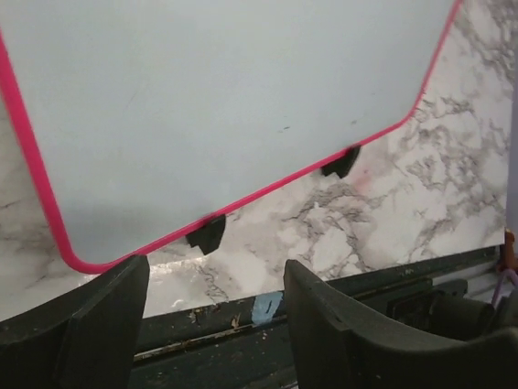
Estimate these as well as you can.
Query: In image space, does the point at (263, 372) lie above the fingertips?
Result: No.
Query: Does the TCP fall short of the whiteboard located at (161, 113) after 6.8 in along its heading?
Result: no
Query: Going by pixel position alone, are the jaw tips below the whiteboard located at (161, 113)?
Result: Yes.
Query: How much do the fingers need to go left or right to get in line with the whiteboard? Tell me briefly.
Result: Looks like 1.0 in to the left.
